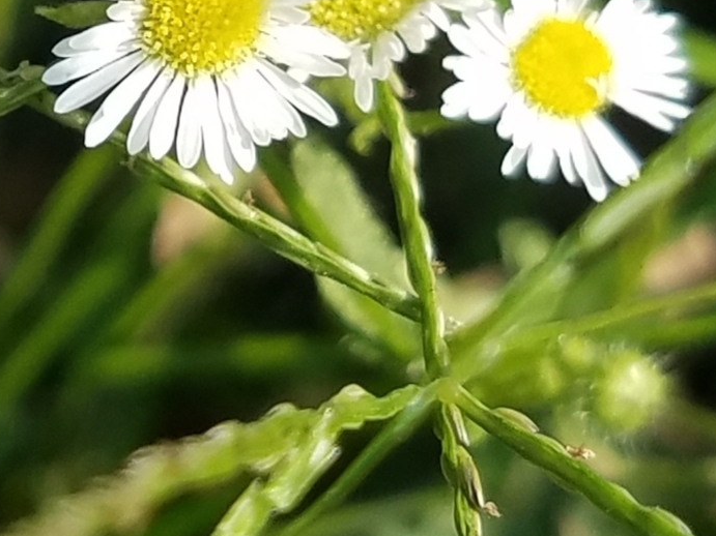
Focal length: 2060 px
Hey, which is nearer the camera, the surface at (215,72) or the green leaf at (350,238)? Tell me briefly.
Looks like the surface at (215,72).

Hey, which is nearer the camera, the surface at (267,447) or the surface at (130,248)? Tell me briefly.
Looks like the surface at (267,447).

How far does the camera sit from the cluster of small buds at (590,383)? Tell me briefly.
Close to 0.103 meters.

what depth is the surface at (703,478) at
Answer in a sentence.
The camera is 0.119 meters from the surface at (703,478).

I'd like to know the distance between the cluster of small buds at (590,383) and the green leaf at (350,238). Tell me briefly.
Close to 0.014 meters.

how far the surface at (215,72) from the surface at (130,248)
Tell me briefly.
Close to 0.039 meters.

